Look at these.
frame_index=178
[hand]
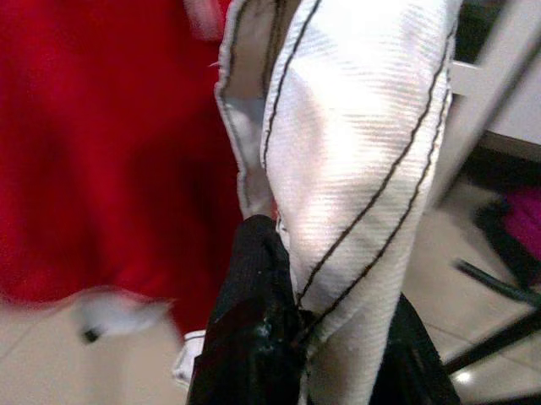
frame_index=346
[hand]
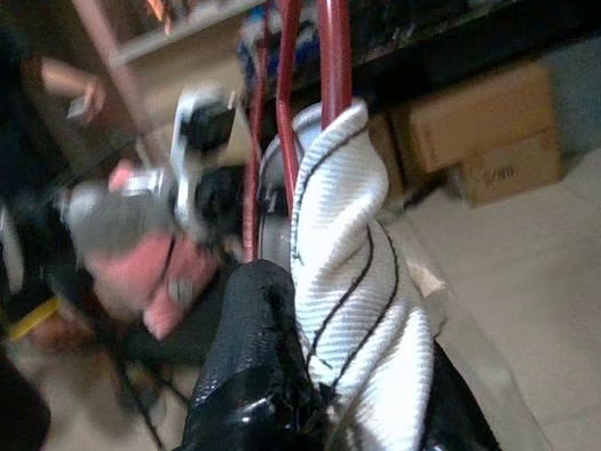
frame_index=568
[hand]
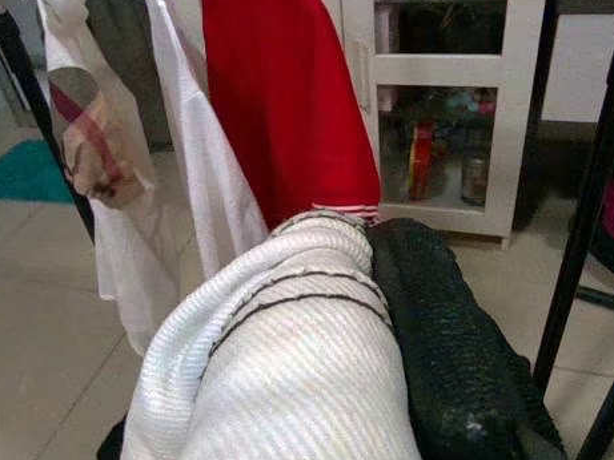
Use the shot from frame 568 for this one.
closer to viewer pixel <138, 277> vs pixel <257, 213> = Pixel <257, 213>.
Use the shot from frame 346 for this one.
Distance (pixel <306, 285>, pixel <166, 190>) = 38.2 cm.
